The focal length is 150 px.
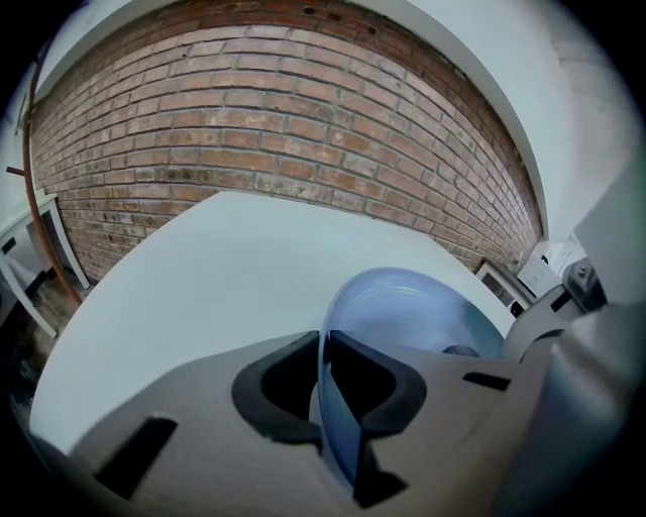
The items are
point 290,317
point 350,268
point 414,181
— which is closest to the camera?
point 290,317

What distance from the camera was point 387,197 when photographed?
1.646ft

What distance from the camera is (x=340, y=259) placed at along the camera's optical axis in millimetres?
255

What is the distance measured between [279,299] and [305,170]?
0.403 metres

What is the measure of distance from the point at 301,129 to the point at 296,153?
0.071 meters

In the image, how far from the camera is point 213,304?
0.407 feet

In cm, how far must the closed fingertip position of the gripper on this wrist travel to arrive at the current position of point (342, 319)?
3.1

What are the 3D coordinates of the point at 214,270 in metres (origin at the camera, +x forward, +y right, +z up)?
(0.158, -0.129, -0.015)

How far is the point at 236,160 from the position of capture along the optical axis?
0.366m

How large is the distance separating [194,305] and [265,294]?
73 millimetres

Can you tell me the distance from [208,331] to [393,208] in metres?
0.608

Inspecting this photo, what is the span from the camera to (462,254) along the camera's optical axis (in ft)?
2.479

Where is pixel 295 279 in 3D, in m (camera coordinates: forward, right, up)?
(0.187, -0.036, -0.028)

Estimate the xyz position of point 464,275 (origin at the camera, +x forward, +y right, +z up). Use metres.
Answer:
(0.368, 0.434, -0.056)

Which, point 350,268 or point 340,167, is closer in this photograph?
point 350,268

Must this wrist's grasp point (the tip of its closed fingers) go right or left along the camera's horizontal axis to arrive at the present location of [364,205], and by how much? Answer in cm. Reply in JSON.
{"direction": "right", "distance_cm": 13.7}

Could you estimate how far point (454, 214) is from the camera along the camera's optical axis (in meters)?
0.581

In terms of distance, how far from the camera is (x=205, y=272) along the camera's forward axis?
0.492ft

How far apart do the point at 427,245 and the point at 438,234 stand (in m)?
0.278

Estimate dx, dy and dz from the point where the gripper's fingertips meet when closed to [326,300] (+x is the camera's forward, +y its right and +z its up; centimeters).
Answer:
(6.3, -0.5, 0.3)

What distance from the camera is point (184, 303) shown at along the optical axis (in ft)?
0.365

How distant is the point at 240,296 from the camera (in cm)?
14.3

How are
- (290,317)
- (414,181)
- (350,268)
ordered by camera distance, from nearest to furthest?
1. (290,317)
2. (350,268)
3. (414,181)

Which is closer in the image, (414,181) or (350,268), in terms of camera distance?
(350,268)

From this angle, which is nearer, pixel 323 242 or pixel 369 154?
pixel 323 242

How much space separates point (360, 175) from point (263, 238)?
38.0 centimetres
